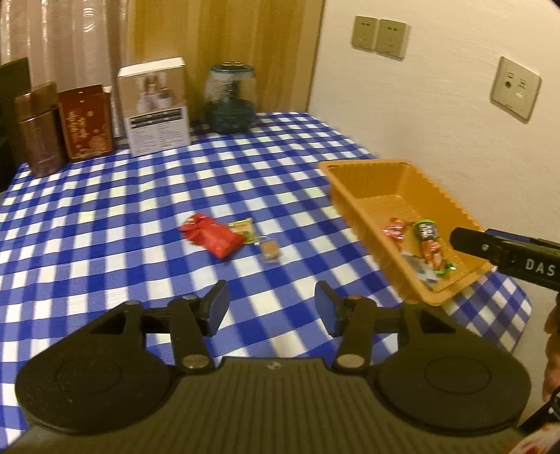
Question: Tell me how far into the scene the spot at (318, 95) sits, measured from the camera. Give it in cm.
Answer: 72.7 centimetres

Question: Say the depth of the spot at (68, 275). Give it in cm.
Answer: 26.0 centimetres

Question: Report the depth difference of the spot at (236, 149) with respect to the spot at (157, 77). Give it in cm.
Answer: 14.0 centimetres

Question: What's the camera's distance to the spot at (418, 162)? Give it in cm.
Answer: 50.2 centimetres

Question: By what amount is the spot at (338, 7) deeper than the spot at (66, 289)? Give it in cm.
Answer: 27.8 centimetres

